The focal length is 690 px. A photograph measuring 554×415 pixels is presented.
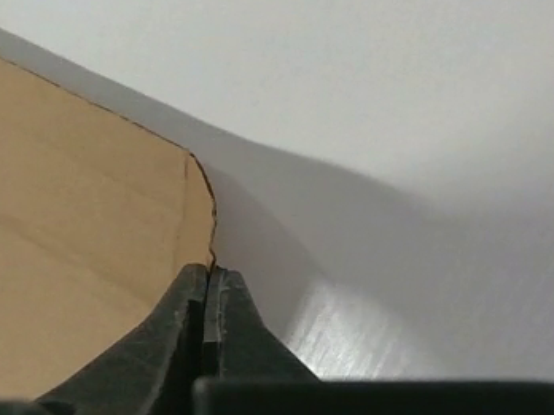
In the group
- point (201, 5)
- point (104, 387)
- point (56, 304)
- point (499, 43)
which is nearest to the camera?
point (104, 387)

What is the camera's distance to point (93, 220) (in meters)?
0.195

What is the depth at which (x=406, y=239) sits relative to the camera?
0.164m

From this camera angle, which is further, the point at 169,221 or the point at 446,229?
the point at 169,221

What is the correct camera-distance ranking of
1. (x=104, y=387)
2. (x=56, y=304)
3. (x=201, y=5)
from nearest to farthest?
(x=104, y=387), (x=201, y=5), (x=56, y=304)

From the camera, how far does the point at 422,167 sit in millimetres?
162

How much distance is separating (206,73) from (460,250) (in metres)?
0.078

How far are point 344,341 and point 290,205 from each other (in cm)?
3.6

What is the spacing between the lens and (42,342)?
20.6 centimetres

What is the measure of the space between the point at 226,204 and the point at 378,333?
50 mm

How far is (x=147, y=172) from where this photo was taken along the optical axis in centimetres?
18.7

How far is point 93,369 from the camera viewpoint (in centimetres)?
8.8

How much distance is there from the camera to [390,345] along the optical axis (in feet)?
0.545

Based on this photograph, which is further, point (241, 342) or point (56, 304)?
point (56, 304)

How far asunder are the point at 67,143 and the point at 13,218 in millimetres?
32

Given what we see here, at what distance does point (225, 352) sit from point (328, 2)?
103 mm

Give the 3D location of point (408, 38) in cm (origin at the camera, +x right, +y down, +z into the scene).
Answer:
(3.0, -3.9, 16.1)

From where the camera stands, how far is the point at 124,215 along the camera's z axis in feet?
0.626

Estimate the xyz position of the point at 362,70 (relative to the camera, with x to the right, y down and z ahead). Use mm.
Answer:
(20, -33, 166)

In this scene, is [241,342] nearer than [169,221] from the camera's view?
Yes

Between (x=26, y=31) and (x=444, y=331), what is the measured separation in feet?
0.477

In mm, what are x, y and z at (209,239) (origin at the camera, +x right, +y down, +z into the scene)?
(-18, 8, 181)

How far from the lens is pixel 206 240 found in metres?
0.181
